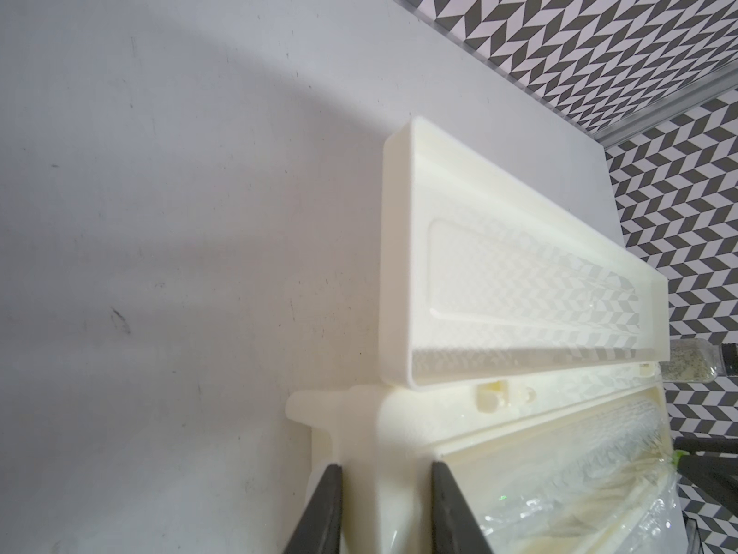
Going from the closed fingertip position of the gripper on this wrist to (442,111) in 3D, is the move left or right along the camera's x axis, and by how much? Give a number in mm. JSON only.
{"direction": "right", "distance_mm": 78}

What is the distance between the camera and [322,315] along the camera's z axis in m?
0.173

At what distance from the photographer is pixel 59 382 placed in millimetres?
100

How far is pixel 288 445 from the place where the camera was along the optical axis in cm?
14.5

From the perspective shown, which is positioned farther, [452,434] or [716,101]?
[716,101]

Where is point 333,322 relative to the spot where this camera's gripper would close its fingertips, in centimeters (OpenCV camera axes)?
(-1.6, -2.8, 8.2)

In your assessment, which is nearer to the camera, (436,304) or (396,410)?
(396,410)

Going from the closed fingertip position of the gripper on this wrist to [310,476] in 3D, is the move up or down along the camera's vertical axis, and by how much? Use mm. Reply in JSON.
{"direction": "down", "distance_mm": 35}

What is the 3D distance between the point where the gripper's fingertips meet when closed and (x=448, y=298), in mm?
64

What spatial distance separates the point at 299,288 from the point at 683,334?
815 millimetres

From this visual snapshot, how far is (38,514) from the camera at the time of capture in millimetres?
92

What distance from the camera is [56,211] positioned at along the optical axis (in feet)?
0.356

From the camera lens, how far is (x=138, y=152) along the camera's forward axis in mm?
129

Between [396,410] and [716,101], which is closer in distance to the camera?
[396,410]

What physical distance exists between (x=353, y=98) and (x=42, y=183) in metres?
0.185

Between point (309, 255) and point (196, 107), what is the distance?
88mm

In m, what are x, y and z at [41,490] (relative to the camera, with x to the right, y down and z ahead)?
(-0.106, 0.065, 0.093)

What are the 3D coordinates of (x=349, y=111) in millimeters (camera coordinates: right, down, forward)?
(-15, -109, 222)

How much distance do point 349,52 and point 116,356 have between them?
23.7 cm

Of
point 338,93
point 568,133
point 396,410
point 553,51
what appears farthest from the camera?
point 568,133

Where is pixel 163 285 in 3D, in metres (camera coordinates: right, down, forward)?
(-0.087, 0.003, 0.126)

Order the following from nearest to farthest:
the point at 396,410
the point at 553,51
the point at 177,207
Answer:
the point at 396,410
the point at 177,207
the point at 553,51

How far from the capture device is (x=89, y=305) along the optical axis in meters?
0.109

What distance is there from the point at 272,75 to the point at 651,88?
679 mm

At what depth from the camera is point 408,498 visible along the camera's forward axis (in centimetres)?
7.6

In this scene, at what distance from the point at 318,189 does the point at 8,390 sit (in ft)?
0.503

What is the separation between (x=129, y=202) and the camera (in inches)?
4.85
